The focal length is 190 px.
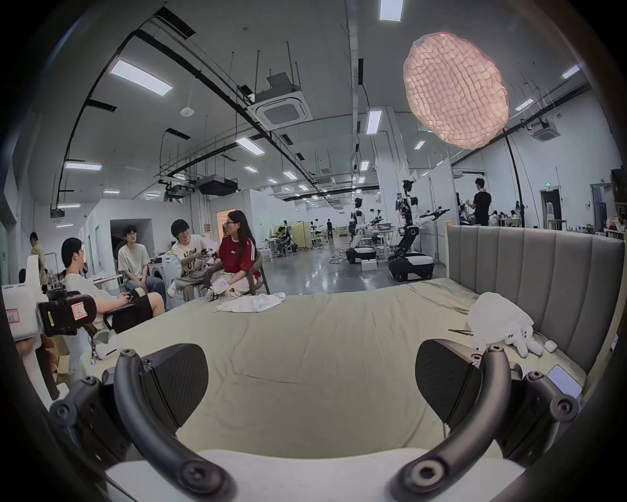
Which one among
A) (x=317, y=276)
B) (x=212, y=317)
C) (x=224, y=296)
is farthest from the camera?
(x=317, y=276)

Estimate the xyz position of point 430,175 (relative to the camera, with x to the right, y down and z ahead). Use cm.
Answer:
(220.2, -144.0, 287.6)

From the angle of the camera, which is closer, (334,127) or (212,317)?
(212,317)

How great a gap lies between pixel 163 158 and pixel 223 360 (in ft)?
28.741

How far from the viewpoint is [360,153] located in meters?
6.682

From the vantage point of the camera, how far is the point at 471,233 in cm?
75.0

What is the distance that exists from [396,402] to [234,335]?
0.696m

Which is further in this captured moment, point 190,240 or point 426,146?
point 426,146

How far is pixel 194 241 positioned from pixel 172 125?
18.551 ft

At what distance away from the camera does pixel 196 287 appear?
6.056ft

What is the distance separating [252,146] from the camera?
4322 mm

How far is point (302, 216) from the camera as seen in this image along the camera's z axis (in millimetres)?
7899

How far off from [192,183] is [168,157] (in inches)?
70.68

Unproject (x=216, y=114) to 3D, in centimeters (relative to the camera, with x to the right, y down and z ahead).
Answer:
(-309.3, -435.2, 431.2)

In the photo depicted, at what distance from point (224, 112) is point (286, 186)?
4.216 meters

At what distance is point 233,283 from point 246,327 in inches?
30.21

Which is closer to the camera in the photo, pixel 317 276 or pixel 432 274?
pixel 432 274

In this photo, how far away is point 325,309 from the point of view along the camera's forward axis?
3.141 feet

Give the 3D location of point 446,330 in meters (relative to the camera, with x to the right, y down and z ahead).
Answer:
(0.496, 0.294, 0.540)

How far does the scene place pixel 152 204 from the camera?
5315mm

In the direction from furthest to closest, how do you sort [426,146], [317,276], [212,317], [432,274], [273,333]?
[426,146] → [317,276] → [432,274] → [212,317] → [273,333]

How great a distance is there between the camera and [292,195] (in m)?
7.968

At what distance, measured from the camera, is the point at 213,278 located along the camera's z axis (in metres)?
1.786
